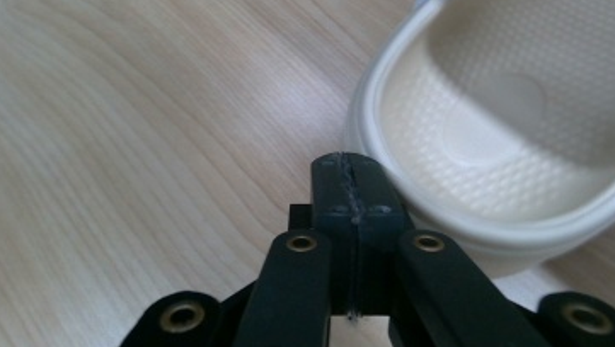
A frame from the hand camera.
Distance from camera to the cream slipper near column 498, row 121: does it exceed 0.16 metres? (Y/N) N
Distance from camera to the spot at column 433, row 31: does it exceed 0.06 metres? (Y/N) Y
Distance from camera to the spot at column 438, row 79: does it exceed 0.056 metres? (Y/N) Y
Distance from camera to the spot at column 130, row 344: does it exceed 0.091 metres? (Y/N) N
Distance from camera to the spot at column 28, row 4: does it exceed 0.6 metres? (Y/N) N
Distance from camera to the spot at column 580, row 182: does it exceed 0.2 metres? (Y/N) N
